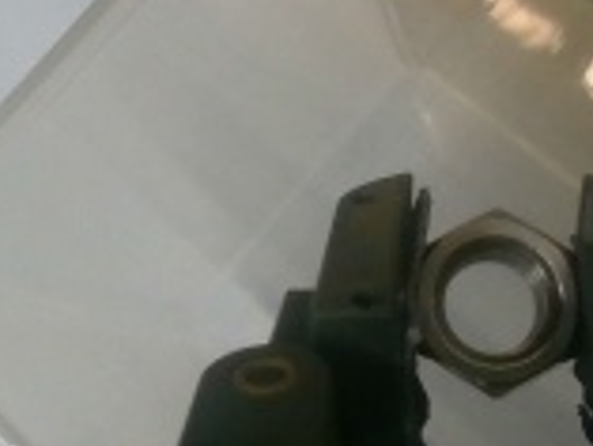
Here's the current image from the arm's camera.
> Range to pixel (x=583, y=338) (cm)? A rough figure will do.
Depth: 9cm.
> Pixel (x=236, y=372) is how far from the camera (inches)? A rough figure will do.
Looks like 3in.
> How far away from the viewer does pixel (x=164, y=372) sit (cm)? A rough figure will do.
Looks like 18cm.
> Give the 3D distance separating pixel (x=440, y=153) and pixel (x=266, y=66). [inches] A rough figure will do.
Around 2in.
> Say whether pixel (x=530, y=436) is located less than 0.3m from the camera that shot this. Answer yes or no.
yes
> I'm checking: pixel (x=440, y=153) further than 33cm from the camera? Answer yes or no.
no
